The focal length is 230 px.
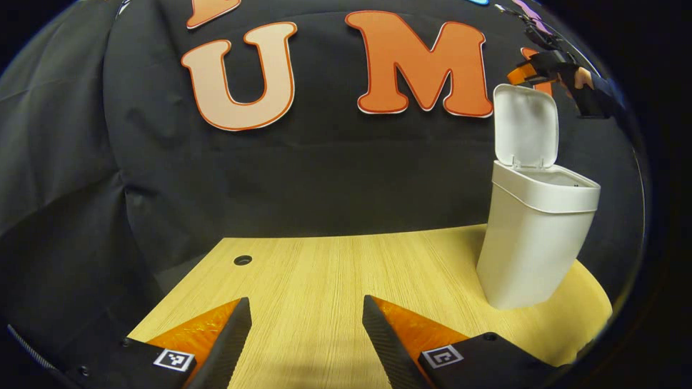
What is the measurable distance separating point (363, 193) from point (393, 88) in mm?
172

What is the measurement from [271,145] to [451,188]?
27.5 cm

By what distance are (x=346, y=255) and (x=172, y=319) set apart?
11.29 inches

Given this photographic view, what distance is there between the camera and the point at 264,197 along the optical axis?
33.0 cm

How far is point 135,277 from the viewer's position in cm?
26.9

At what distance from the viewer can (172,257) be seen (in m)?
0.324

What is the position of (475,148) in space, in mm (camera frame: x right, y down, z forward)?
(196, -78, 295)

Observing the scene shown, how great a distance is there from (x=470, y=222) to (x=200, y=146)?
1.513 feet

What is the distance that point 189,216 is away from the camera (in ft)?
1.067

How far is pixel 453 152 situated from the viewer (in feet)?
0.987

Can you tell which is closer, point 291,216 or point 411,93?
point 411,93

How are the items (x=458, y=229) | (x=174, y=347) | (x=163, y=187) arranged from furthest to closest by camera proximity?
(x=458, y=229)
(x=163, y=187)
(x=174, y=347)

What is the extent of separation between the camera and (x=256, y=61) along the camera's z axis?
0.232 metres

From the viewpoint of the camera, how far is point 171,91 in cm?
23.6

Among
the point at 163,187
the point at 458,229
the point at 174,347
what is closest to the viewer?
the point at 174,347

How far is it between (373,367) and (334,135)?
12.23 inches

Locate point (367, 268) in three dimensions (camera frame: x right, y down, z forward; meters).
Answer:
(0.035, 0.121, 0.320)

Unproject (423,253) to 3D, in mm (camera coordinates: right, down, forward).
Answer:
(126, 103, 335)

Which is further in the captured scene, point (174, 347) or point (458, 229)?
point (458, 229)

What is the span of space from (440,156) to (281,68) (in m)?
0.251

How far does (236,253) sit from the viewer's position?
353mm

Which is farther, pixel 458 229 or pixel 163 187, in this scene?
pixel 458 229

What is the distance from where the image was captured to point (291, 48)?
226mm
